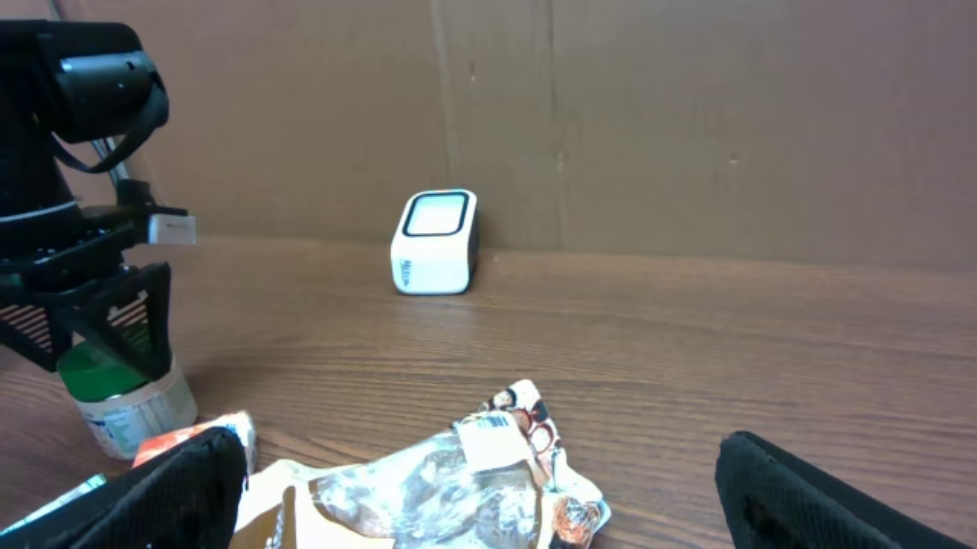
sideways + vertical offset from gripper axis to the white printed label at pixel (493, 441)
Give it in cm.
right by 0.5 and down by 15.3
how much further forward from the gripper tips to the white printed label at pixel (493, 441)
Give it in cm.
16.6
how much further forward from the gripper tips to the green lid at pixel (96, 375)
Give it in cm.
19.9
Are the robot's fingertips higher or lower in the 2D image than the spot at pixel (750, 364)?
lower
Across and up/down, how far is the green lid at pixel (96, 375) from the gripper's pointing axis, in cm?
left by 26.4 and down by 13.0
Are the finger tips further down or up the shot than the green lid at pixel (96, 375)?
down
